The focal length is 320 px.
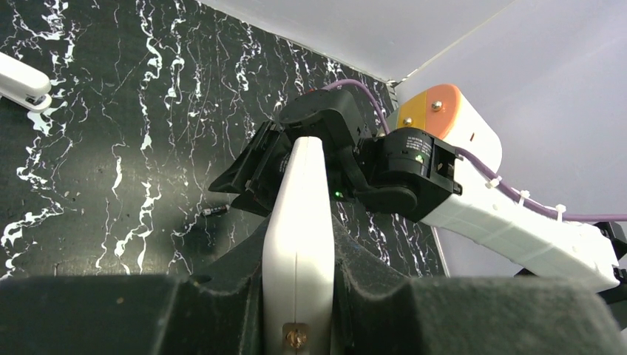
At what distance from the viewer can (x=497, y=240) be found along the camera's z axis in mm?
311

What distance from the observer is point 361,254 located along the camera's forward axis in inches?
3.68

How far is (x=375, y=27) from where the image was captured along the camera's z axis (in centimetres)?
85.8

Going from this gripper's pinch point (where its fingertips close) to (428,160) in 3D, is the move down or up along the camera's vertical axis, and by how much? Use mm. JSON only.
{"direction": "up", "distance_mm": 37}

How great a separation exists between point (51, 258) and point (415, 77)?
1.053 meters

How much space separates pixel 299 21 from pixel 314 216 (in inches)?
31.99

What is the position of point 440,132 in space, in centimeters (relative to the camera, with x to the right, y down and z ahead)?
(26.6, -9.7, 63.8)

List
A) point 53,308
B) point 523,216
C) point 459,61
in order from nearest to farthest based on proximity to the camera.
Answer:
point 53,308 < point 523,216 < point 459,61

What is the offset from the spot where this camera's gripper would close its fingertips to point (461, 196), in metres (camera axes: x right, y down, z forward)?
(0.141, -0.003, 0.139)

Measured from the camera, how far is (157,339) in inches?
1.37

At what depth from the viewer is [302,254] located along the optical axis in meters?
0.079

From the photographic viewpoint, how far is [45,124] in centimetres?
40.5

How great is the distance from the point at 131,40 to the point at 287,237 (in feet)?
1.933

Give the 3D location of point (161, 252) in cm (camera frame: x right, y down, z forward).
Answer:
(-19.9, 9.8, 43.2)

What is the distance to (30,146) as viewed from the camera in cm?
38.6

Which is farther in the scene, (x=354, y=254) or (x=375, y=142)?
(x=375, y=142)

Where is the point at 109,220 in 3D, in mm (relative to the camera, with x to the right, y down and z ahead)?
(-255, 51, 409)

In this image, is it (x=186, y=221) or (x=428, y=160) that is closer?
(x=428, y=160)

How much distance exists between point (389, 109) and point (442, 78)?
18.6 cm

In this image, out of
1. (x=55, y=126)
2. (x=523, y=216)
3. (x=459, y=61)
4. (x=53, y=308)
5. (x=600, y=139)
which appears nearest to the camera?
(x=53, y=308)

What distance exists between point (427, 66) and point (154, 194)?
921 millimetres

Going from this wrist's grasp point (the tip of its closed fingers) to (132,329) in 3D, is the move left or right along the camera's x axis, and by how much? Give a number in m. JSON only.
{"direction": "left", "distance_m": 0.018}

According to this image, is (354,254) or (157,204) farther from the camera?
(157,204)

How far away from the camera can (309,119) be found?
0.287 meters

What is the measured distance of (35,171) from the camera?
1.247 ft

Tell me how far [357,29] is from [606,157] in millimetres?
636

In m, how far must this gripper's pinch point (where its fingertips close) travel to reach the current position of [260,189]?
0.234
